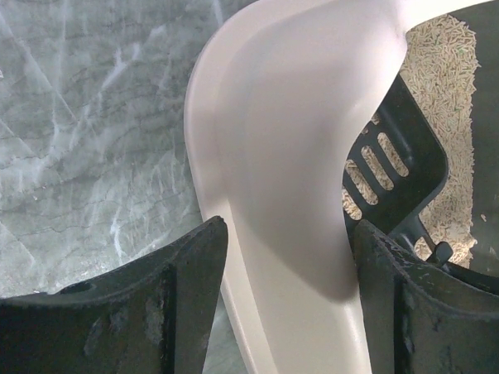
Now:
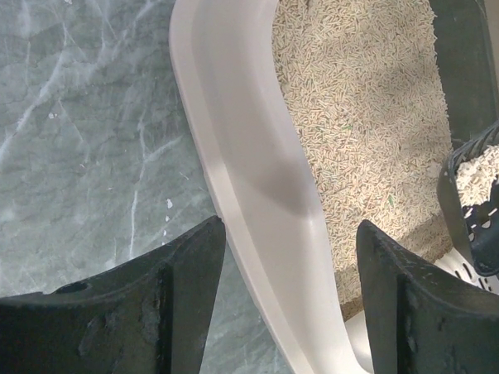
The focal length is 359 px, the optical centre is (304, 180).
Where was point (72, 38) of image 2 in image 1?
[8, 127]
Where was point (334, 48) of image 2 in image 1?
hidden
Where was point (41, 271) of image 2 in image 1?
out of view
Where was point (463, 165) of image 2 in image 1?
out of view
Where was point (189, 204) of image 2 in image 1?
hidden
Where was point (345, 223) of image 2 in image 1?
hidden
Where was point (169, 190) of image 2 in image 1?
hidden
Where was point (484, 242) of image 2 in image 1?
out of view
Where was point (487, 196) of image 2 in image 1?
out of view
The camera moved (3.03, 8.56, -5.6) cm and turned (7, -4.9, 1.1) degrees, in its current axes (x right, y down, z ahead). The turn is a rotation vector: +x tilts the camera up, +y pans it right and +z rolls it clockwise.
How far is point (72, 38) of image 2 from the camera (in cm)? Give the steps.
In image 1: (8, 127)
Lens distortion: small
Corrected for the turn = (8, 127) rotated by (-7, 4.9, -1.1) degrees = (58, 178)
Shift in y = 178 - 38 = 140 px
Pixels from centre = 178 - 180 = -2 px
Depth = (focal length * move down - pixels from centre * move ahead) / shift = (359 * 8.56 - (-2) * (-5.6)) / 140 = (3073.04 - 11.2) / 140 = 3061.84 / 140 = 21.9 cm
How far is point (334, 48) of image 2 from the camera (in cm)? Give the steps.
In image 1: hidden, so can't triangulate
Estimated depth ≈ 29.4 cm
